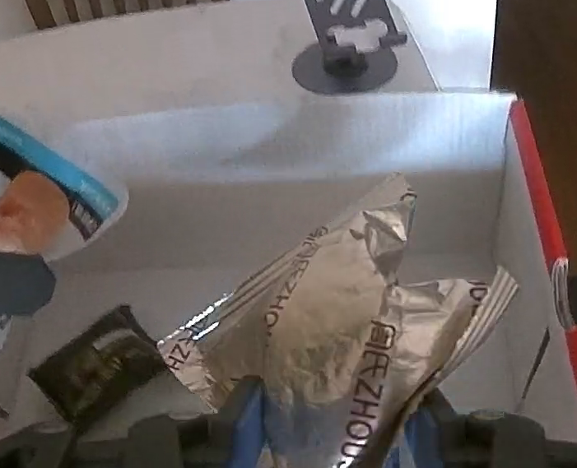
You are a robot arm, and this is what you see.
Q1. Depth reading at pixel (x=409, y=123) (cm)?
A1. 27.2

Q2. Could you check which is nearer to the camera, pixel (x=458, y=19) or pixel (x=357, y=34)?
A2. pixel (x=357, y=34)

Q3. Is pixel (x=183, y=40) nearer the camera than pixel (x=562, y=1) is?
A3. yes

